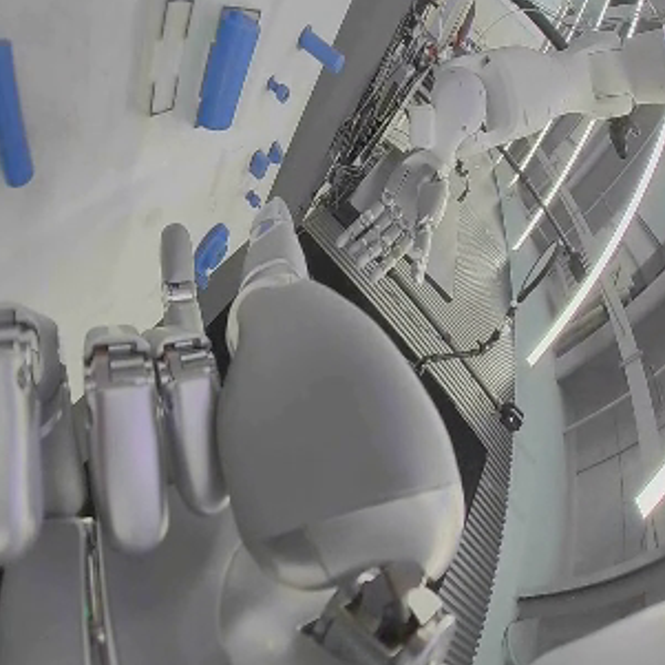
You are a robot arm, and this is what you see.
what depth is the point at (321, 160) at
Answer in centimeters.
69.4 cm from the camera.
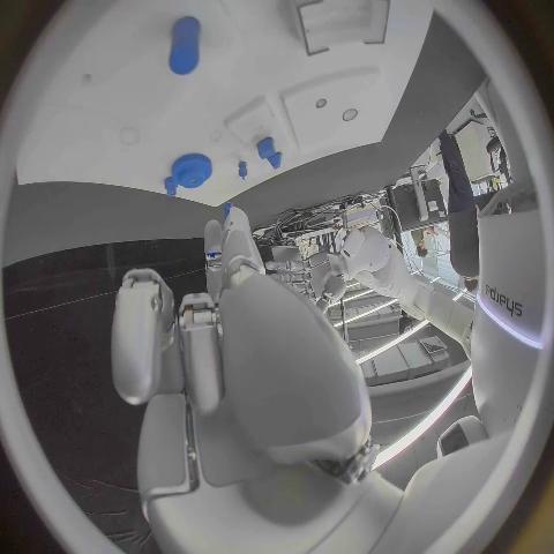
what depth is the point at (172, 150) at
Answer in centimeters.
15.1 cm from the camera.
